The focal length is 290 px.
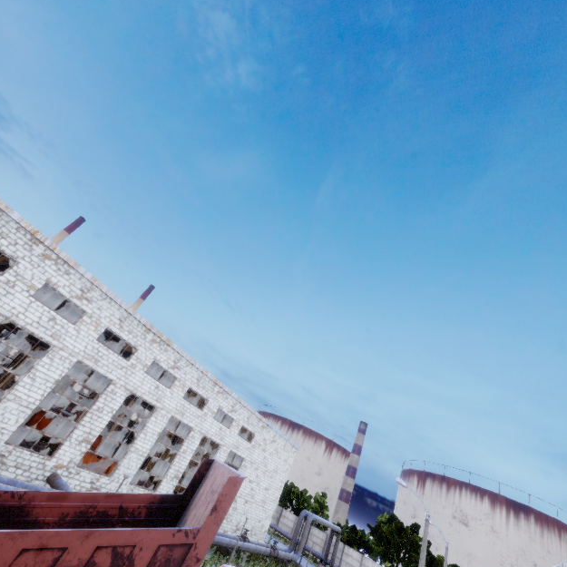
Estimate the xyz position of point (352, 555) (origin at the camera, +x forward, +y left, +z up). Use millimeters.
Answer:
(42904, -10285, -40631)

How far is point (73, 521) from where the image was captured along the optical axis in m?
7.56

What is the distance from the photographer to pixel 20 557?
5.04 meters

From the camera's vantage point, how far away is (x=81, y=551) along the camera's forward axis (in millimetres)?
5340

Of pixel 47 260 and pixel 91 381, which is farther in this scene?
pixel 91 381

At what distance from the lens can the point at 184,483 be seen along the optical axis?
108ft

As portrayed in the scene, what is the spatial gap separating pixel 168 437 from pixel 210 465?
3510 cm

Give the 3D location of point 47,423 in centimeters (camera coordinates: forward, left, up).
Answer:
(2849, 2302, -1374)

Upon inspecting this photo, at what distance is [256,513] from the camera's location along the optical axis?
3296 centimetres

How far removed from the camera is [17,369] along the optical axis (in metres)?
29.5

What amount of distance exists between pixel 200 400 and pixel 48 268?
2841 cm

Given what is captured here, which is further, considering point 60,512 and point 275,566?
point 275,566

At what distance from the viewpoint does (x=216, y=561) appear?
69.3 feet

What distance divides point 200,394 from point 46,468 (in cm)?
1111

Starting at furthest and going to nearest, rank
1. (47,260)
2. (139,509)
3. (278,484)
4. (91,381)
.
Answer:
1. (91,381)
2. (278,484)
3. (47,260)
4. (139,509)

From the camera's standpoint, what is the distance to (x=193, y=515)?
7799mm

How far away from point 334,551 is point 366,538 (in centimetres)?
1218

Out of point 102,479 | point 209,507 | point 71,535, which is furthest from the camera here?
point 102,479

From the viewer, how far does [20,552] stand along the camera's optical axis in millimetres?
5055

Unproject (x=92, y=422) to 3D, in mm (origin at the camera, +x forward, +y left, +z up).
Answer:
(19204, 12608, -9215)

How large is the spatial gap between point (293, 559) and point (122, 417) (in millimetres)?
26068

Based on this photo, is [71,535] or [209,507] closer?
[71,535]

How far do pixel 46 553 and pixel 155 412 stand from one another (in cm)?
1931
